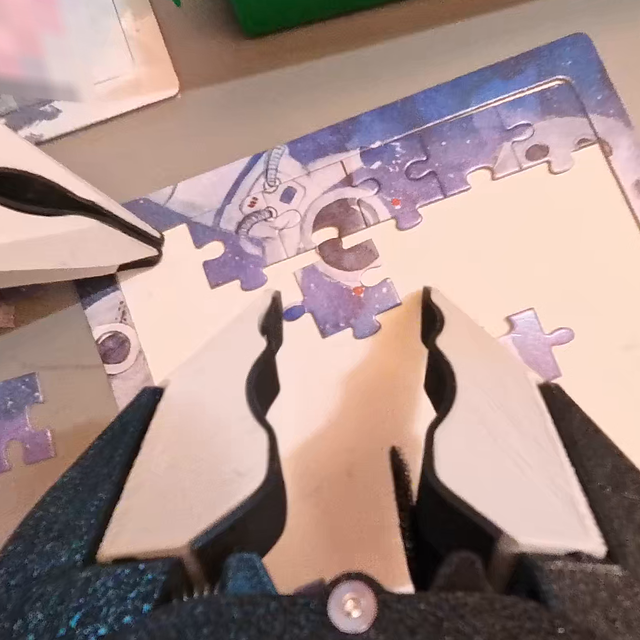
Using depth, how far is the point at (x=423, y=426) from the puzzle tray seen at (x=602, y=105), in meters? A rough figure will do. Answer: Roughly 0.14 meters.
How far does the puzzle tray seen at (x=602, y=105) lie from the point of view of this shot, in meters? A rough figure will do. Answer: Roughly 0.16 meters.
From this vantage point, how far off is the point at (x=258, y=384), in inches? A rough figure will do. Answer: Roughly 4 inches.
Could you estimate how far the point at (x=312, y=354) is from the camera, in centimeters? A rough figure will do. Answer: Roughly 15 centimeters.
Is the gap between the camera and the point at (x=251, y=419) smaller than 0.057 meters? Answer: No.
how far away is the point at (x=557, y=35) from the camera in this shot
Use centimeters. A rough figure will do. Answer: Roughly 16 centimeters.
